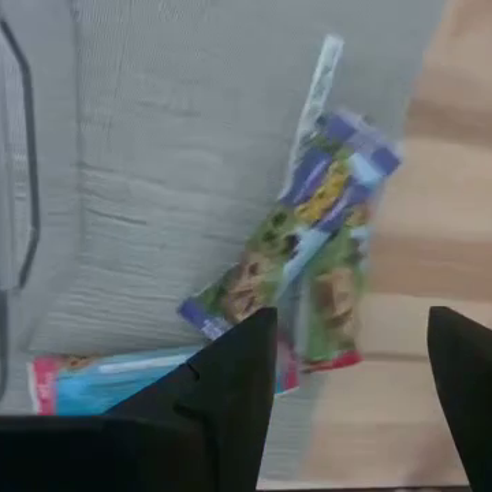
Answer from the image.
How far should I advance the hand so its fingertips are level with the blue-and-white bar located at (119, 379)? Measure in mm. 108mm
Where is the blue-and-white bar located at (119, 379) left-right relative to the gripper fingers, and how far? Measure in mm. 117mm to the left
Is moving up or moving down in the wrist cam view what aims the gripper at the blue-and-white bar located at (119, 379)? down
